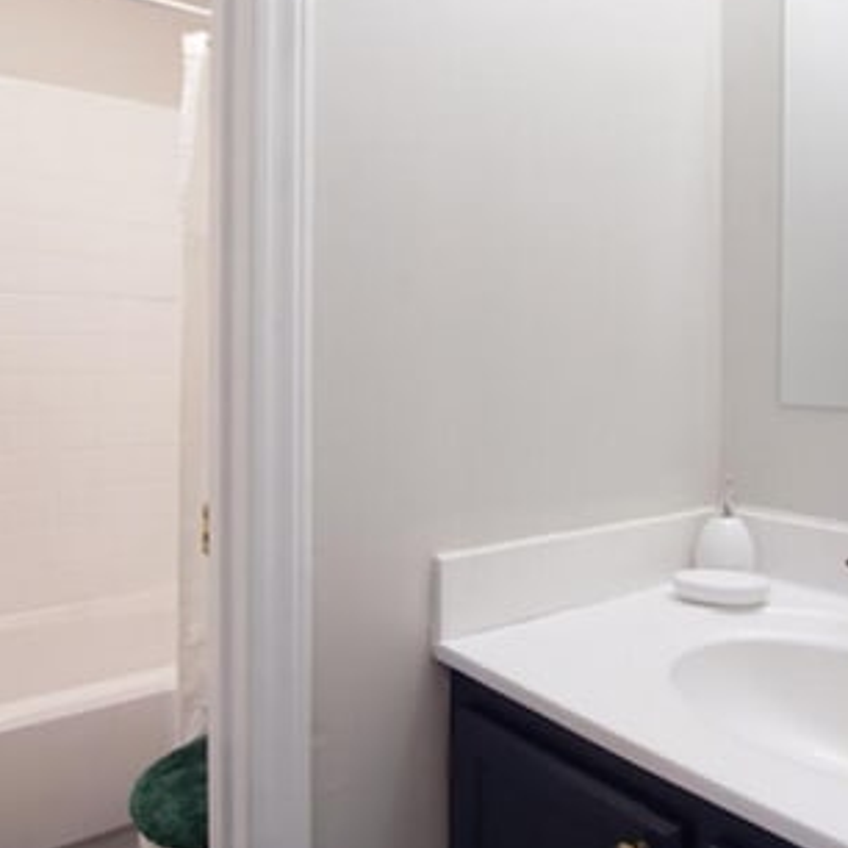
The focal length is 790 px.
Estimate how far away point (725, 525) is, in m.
1.28
